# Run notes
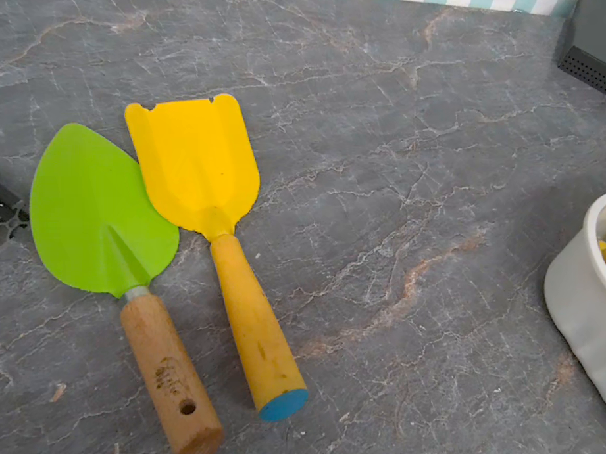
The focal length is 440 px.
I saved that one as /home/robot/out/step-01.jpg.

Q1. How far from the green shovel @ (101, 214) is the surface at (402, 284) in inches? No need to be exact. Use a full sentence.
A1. The segment joining the surface at (402, 284) and the green shovel @ (101, 214) has a length of 7 in.

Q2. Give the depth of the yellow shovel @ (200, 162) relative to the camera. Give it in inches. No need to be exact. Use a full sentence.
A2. The yellow shovel @ (200, 162) sits 12 in from the camera.

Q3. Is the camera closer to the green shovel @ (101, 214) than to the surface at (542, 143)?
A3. yes

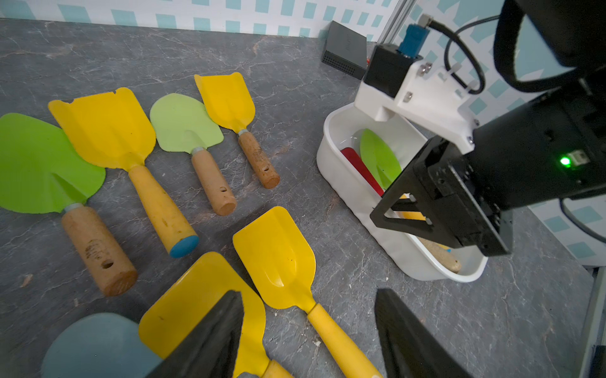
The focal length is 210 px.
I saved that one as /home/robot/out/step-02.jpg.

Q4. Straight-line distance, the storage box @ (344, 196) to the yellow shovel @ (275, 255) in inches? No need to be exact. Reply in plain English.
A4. Straight-line distance, the storage box @ (344, 196) to the yellow shovel @ (275, 255): 5 in.

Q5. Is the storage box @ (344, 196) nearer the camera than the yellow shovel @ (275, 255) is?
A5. no

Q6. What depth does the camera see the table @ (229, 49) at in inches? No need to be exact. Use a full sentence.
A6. Along the camera's viewing axis, the table @ (229, 49) is 15 in out.

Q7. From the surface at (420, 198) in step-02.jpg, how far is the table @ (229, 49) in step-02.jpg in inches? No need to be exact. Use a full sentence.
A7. The Euclidean distance from the surface at (420, 198) in step-02.jpg to the table @ (229, 49) in step-02.jpg measures 16 in.

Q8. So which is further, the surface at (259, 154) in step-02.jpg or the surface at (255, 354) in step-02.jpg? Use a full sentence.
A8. Seen from the camera, of the surface at (259, 154) in step-02.jpg and the surface at (255, 354) in step-02.jpg the further one is the surface at (259, 154) in step-02.jpg.

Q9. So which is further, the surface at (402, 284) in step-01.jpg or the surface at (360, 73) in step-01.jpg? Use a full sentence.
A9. Comparing the surface at (402, 284) in step-01.jpg with the surface at (360, 73) in step-01.jpg, the object at greater depth is the surface at (360, 73) in step-01.jpg.

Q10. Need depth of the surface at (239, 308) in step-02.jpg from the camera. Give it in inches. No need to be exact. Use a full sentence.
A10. The camera is separated from the surface at (239, 308) in step-02.jpg by 4 in.

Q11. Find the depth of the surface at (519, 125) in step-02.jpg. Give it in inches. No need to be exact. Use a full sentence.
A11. From the lens, the surface at (519, 125) in step-02.jpg is about 5 in away.

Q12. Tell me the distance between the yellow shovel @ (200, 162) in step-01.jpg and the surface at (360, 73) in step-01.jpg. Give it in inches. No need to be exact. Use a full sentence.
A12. The direct distance between the yellow shovel @ (200, 162) in step-01.jpg and the surface at (360, 73) in step-01.jpg works out to 7 in.

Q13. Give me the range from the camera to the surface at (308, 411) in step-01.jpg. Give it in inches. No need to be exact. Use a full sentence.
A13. The surface at (308, 411) in step-01.jpg is at a depth of 9 in.

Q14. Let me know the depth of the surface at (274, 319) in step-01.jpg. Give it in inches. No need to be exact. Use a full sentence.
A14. The range from the camera to the surface at (274, 319) in step-01.jpg is 9 in.

